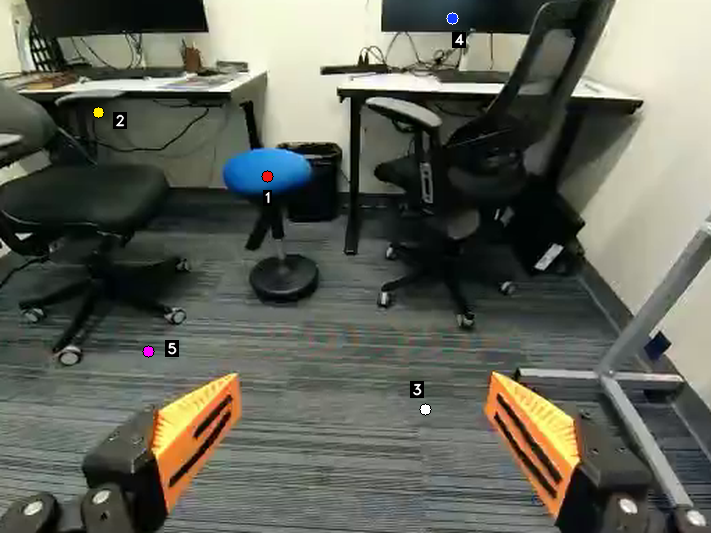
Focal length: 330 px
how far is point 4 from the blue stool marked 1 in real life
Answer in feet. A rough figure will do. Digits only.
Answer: 4
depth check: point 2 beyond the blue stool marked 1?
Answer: Yes.
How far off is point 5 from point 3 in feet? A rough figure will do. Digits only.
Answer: 4
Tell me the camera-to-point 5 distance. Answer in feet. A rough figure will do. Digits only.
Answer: 4
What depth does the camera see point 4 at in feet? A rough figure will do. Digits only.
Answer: 5
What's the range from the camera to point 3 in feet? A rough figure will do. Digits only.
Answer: 4
